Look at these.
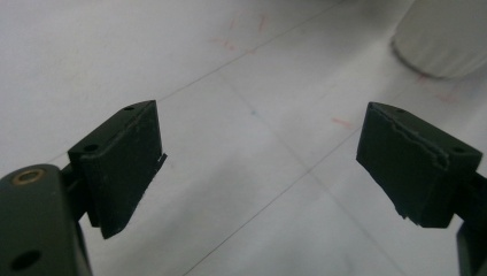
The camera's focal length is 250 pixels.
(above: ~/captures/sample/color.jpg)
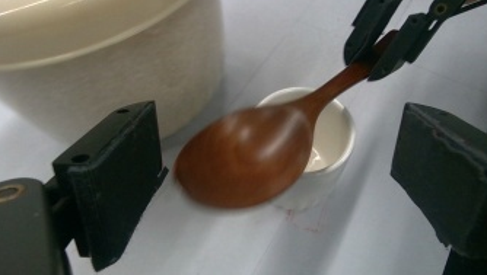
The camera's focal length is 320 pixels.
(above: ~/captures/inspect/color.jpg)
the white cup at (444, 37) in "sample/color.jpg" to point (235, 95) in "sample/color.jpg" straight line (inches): 5.4
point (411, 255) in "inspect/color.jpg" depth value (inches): 8.2
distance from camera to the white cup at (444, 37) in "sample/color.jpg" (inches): 6.1
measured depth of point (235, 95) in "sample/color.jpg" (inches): 6.5
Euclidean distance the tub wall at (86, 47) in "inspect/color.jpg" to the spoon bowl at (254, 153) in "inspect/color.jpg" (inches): 3.5
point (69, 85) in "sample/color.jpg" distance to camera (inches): 6.3
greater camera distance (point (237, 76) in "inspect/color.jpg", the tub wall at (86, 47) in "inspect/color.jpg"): point (237, 76) in "inspect/color.jpg"
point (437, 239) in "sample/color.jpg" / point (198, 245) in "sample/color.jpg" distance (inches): 4.9
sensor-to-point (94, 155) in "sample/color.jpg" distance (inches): 2.5
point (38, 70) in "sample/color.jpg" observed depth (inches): 6.4
